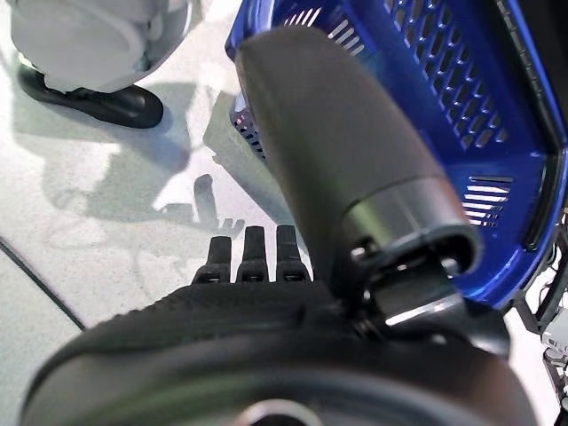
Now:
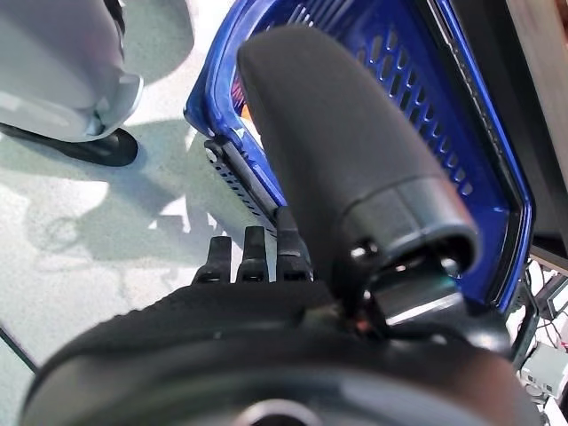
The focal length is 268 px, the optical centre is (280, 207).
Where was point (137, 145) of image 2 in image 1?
[162, 107]
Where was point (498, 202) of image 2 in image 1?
[535, 147]
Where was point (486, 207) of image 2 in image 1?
[522, 152]
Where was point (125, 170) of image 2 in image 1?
[150, 133]
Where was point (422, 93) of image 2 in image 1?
[458, 32]
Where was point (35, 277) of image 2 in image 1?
[74, 238]
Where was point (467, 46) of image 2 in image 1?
out of view
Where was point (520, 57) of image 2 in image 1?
out of view
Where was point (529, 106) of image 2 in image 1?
out of view
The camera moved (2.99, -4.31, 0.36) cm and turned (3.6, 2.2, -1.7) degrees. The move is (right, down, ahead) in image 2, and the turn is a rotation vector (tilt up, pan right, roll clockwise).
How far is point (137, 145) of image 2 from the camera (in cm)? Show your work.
Match in image 1: (162, 107)
Lens distortion: small
Corrected for the turn = (162, 107) rotated by (-3.6, -2.2, 1.7) degrees = (155, 121)
Disparity in y = 121 - 145 = -24 px
Pixels from centre = 121 - 207 = -86 px
Depth = (focal length · move down - pixels from centre · move ahead) / disparity = (268 · (-4.31) - (-86) · 0.36) / (-24) = (-1155.08 - (-30.96)) / (-24) = -1124.12 / (-24) = 46.8 cm
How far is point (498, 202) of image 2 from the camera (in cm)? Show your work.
Match in image 1: (535, 147)
Lens distortion: small
Corrected for the turn = (535, 147) rotated by (-3.6, -2.2, 1.7) degrees = (515, 173)
Disparity in y = 173 - 202 = -29 px
Pixels from centre = 173 - 207 = -34 px
Depth = (focal length · move down - pixels from centre · move ahead) / disparity = (268 · (-4.31) - (-34) · 0.36) / (-29) = (-1155.08 - (-12.24)) / (-29) = -1142.84 / (-29) = 39.4 cm
